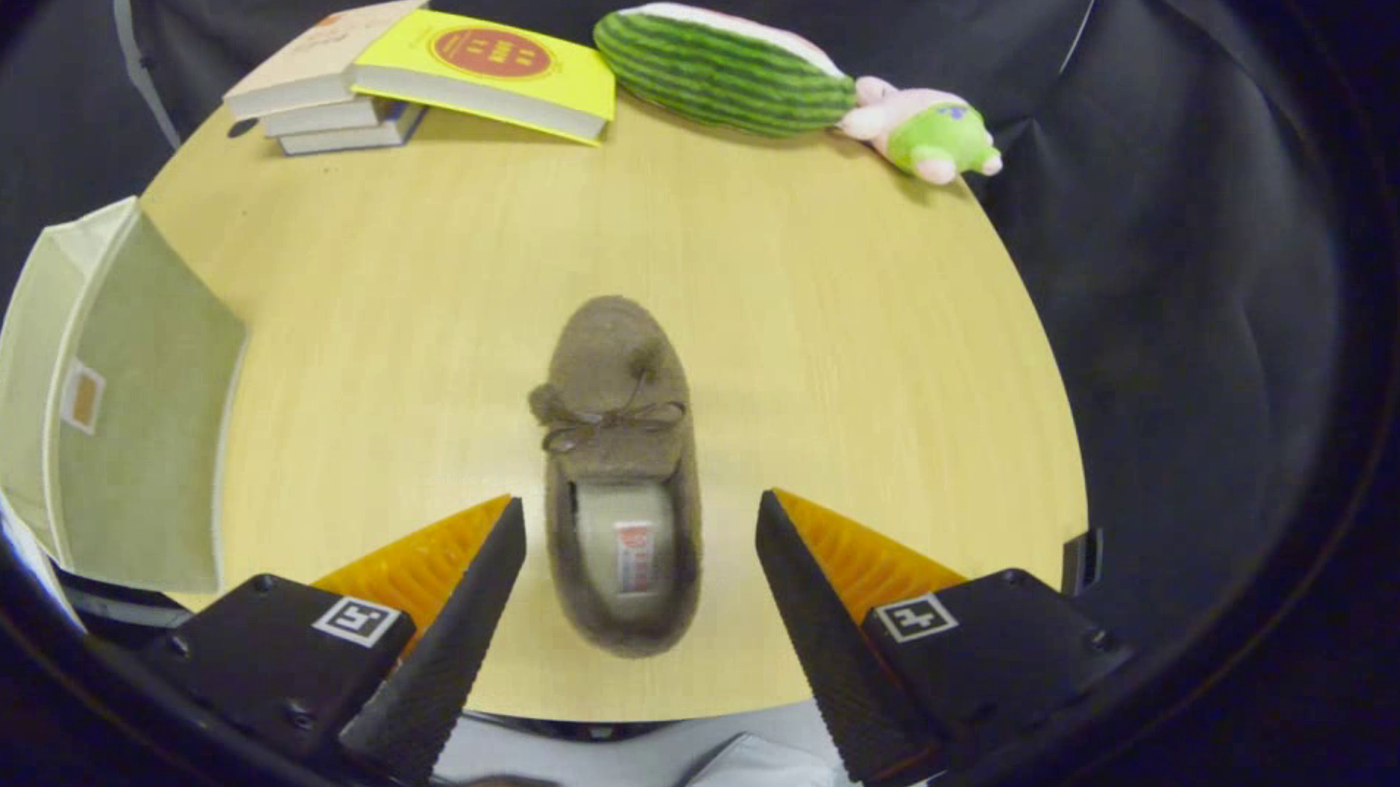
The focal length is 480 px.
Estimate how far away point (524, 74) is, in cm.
41.5
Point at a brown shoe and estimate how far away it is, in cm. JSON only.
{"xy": [620, 471], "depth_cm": 21.0}
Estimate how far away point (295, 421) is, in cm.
28.4
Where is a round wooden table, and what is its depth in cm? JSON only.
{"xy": [858, 339], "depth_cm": 36.1}
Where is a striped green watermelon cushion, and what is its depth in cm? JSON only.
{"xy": [720, 68], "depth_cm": 40.4}
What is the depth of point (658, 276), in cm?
37.6
